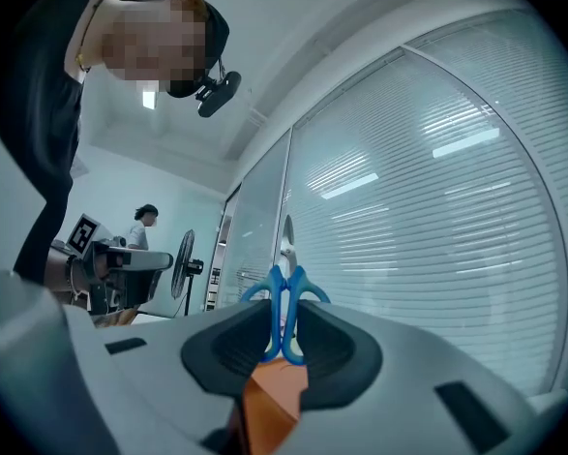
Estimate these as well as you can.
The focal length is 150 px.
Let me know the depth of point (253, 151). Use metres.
1.973 metres.
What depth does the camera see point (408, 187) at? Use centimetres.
36.3 centimetres.
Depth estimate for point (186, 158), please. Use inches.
91.8 inches.
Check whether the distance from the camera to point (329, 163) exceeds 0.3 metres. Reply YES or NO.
YES.
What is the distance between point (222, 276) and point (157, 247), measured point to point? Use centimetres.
133.0 centimetres.
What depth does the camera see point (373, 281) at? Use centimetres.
38.6 centimetres.
